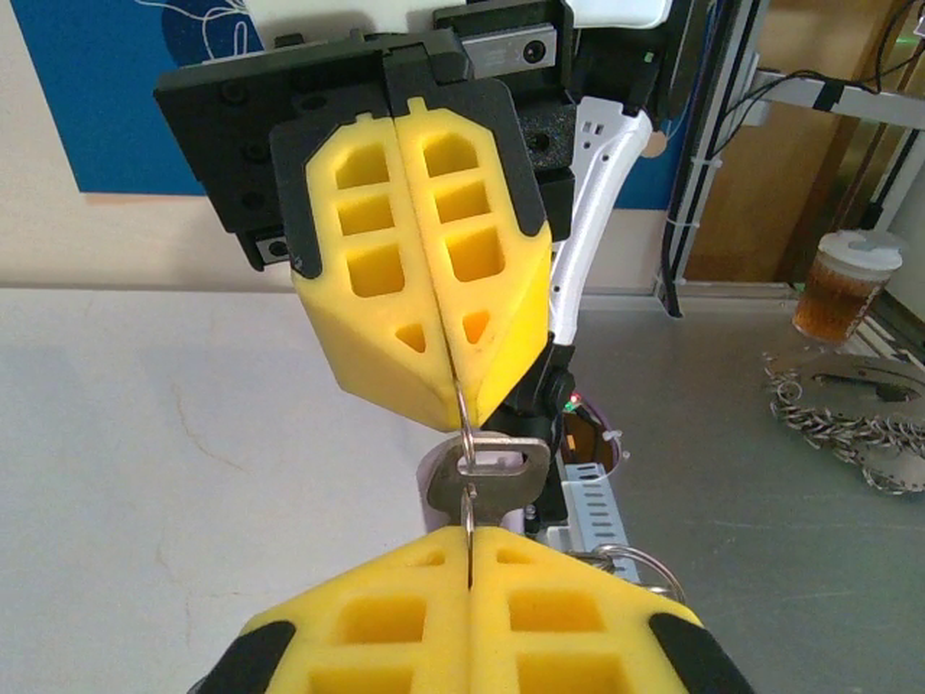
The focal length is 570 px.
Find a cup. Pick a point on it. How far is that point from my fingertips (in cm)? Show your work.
Where the fingertips would meet: at (472, 557), depth ≈ 9.4 cm
Cup: at (853, 268), depth ≈ 67.9 cm
Ahead = object depth - fingertip depth = 67.9 - 9.4 = 58.5 cm
Right of the fingertips ≈ 46.9 cm
Down from the fingertips ≈ -12.9 cm
Straight-line distance = √(ahead² + right² + down²) = √(58.5² + 46.9² + (-12.9)²) = 76.1 cm
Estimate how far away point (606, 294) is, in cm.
82.2
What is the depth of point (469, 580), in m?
0.07
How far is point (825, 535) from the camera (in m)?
0.51
